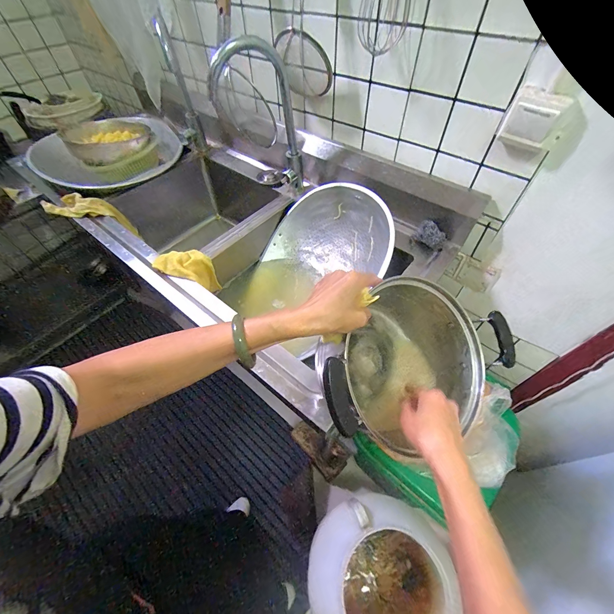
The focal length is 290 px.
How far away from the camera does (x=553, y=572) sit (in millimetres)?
679

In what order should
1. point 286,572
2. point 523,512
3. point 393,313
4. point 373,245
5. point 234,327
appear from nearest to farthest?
1. point 234,327
2. point 393,313
3. point 373,245
4. point 523,512
5. point 286,572

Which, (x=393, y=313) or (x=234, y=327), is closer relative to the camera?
(x=234, y=327)

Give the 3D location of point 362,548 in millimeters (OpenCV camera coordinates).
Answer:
(194, 842, 1003)

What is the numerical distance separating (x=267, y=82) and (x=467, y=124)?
599 mm

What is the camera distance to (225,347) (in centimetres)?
32.5

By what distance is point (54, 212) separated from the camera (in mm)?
784

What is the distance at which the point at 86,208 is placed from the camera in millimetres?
805

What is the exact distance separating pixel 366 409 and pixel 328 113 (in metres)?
0.755

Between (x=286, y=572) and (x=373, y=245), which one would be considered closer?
(x=373, y=245)

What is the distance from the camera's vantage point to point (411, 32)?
0.557 metres

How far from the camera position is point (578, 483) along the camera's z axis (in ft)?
2.657

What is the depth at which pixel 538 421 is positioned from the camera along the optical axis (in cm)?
98.0

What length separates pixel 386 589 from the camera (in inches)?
37.22

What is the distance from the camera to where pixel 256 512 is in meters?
1.215

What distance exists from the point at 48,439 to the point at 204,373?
13.7 cm

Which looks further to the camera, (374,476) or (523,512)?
(374,476)

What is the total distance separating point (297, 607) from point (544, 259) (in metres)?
1.375

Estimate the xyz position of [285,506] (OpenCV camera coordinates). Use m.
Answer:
(-0.090, 0.853, 1.226)

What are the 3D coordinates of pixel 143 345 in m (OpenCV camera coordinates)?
(-0.178, 0.043, 0.314)

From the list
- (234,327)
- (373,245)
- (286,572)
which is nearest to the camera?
(234,327)

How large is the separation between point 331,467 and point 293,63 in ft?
4.279

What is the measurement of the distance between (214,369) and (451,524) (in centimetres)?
27.9
